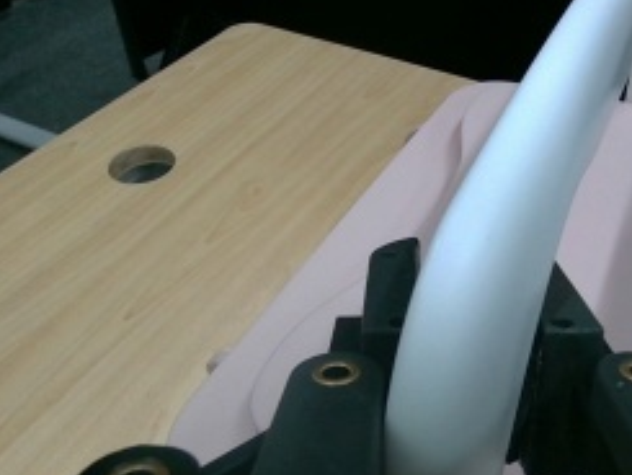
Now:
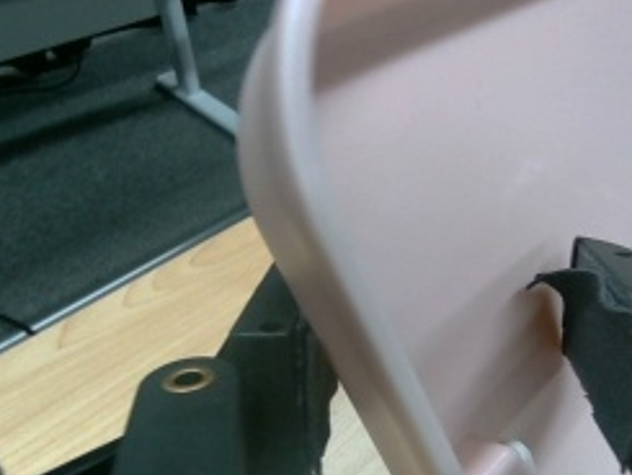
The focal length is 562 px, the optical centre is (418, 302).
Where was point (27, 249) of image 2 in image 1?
out of view
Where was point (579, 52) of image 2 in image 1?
out of view
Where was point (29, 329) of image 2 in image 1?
out of view
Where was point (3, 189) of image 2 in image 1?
out of view
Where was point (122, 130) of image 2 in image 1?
out of view
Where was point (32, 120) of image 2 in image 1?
out of view
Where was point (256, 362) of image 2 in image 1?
on the gripper
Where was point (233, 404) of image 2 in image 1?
on the gripper
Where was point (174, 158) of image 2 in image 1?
out of view
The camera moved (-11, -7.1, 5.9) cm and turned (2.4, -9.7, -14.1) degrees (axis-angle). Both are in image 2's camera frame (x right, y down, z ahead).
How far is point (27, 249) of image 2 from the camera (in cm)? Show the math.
Same point in image 1: out of view, so can't triangulate
Depth by eye: about 127.3 cm
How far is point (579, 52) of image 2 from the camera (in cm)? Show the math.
Same point in image 1: out of view, so can't triangulate
Depth by eye: about 15.7 cm
